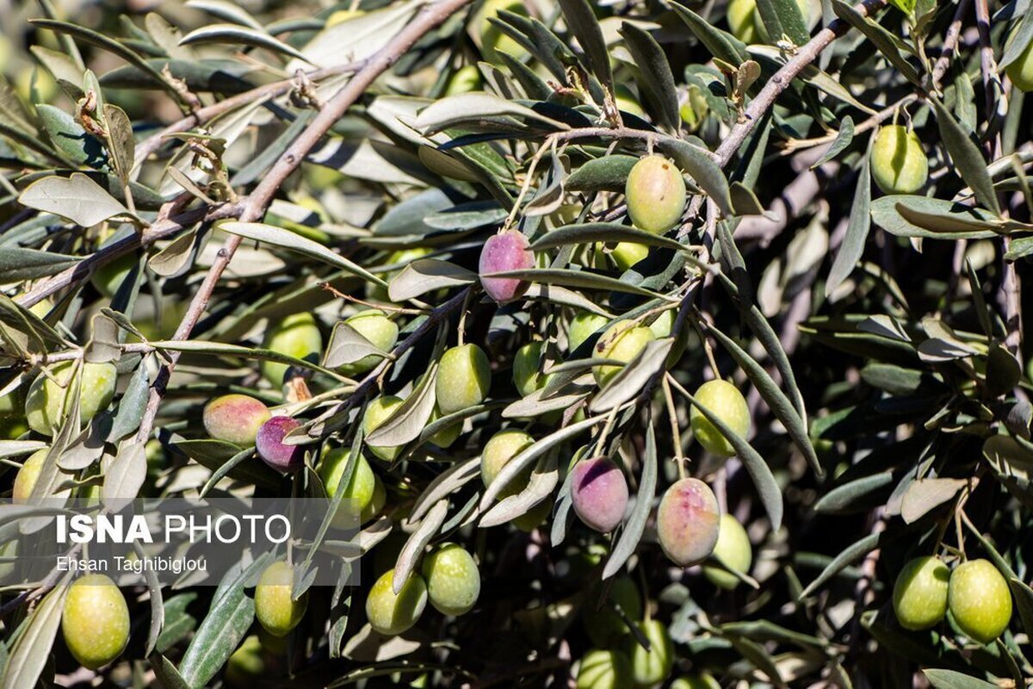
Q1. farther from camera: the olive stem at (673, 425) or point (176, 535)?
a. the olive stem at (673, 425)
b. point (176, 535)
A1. b

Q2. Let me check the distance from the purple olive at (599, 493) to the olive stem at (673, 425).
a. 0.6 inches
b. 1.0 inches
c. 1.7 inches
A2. b

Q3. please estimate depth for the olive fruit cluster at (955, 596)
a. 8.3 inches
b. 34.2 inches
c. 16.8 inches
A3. c

